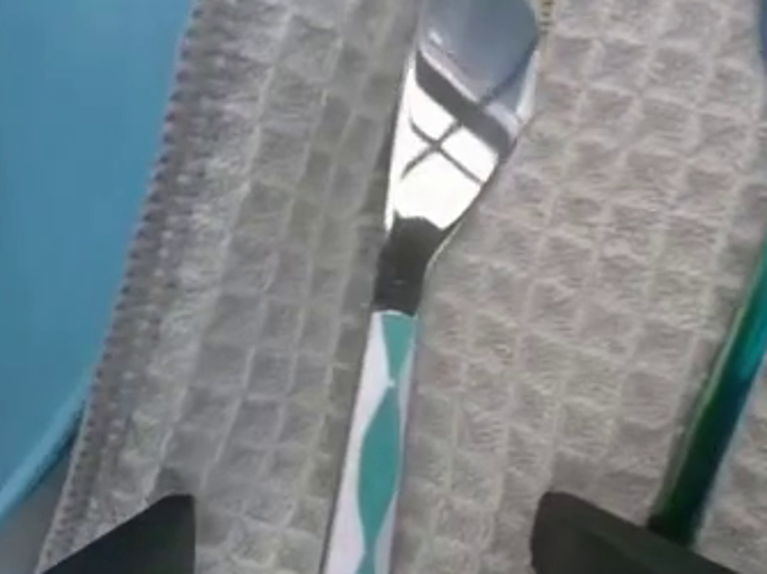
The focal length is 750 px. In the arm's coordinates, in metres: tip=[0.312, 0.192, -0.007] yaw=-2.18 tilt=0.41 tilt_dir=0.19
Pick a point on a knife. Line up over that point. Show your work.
Knife: pixel (389, 368)
Spot straight below the gripper: (370, 521)
Gap right in the picture ≈ 0.003 m
Gap up in the picture ≈ 0.023 m
Picture right, in the arm's axes = (cos(yaw), sin(yaw)) = (cos(-2.18), sin(-2.18)) = (-0.572, -0.820)
Picture up, in the arm's axes = (-sin(yaw), cos(yaw)) = (0.820, -0.572)
Move = gap right × picture right + gap up × picture up = 0.003 × (-0.572, -0.820) + 0.023 × (0.820, -0.572) = (0.017, -0.016) m
Goal = tip + move = (0.312, 0.192) + (0.017, -0.016) = (0.329, 0.176) m
Length of the move = √(0.017² + (-0.016)²) = 0.023 m
Lined up before moving (within 0.02 m)? 0.023 ≥ 0.02, so no
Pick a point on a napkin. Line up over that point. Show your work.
Napkin: pixel (607, 368)
Spot straight below the gripper: (370, 521)
Gap right in the picture ≈ 0.032 m
Gap up in the picture ≈ 0.022 m
Picture right, in the arm's axes = (cos(yaw), sin(yaw)) = (cos(-2.18), sin(-2.18)) = (-0.572, -0.820)
Picture up, in the arm's axes = (-sin(yaw), cos(yaw)) = (0.820, -0.572)
Move = gap right × picture right + gap up × picture up = 0.032 × (-0.572, -0.820) + 0.022 × (0.820, -0.572) = (0.000, -0.039) m
Goal = tip + move = (0.312, 0.192) + (0.000, -0.039) = (0.312, 0.153) m
Length of the move = √(0.000² + (-0.039)²) = 0.039 m
Lined up before moving (within 0.02 m)? 0.039 ≥ 0.02, so no
